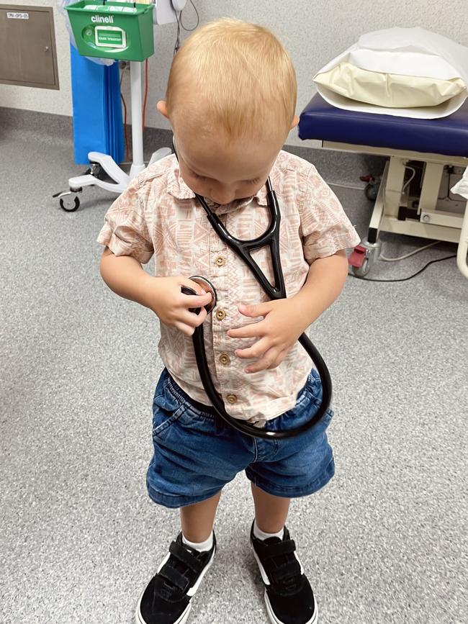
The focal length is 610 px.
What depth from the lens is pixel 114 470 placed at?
1.22m

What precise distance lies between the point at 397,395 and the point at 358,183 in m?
1.38

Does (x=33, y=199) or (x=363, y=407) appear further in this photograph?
(x=33, y=199)

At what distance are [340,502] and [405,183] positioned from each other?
1.36 m

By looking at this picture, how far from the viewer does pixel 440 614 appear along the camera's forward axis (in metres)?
0.99

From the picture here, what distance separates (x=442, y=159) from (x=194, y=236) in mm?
1311

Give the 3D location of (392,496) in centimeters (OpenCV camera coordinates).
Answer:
(31, 36, 118)

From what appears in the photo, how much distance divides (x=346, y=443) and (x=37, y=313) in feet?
3.08

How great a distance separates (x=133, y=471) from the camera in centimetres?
122

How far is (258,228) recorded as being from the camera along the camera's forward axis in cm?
70

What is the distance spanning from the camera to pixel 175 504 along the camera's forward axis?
33.3 inches

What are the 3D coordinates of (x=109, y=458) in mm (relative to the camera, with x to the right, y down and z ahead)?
(-255, 300, 1246)

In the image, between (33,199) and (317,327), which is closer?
(317,327)

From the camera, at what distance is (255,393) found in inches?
29.4

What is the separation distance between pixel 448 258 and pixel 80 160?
1.58 m

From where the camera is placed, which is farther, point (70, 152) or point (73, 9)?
point (70, 152)

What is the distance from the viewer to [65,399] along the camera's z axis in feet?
4.60

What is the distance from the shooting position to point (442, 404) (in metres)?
1.42

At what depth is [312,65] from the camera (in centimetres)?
247

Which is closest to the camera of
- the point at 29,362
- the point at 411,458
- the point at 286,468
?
the point at 286,468

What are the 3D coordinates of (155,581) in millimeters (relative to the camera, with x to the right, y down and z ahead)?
(-127, 432, 979)

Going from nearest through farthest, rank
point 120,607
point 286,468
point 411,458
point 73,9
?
point 286,468 → point 120,607 → point 411,458 → point 73,9

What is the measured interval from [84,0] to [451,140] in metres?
1.39
